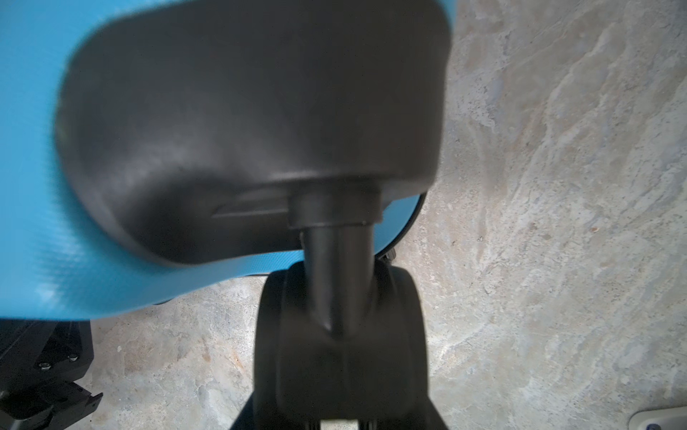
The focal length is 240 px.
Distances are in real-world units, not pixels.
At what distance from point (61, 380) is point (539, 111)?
0.49m

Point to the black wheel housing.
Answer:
(252, 123)

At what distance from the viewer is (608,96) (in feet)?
0.63

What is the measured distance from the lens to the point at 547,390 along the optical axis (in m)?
0.21

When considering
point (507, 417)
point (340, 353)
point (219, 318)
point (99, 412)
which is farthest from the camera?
point (99, 412)

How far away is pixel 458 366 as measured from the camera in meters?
0.23

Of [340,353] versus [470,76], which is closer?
[340,353]

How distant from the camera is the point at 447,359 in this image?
0.759 feet

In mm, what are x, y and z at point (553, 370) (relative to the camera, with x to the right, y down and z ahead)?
(198, 115, 212)

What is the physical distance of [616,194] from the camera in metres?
0.20

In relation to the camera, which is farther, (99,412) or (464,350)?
(99,412)

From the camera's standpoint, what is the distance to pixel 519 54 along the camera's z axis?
20.5 cm

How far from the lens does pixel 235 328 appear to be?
0.927 ft

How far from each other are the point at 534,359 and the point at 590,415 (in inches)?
2.33

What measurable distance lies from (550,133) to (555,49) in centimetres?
6.4

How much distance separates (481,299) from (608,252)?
10.3cm

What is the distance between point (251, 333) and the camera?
0.28 m

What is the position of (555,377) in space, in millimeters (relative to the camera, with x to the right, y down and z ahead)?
(199, 121, 212)
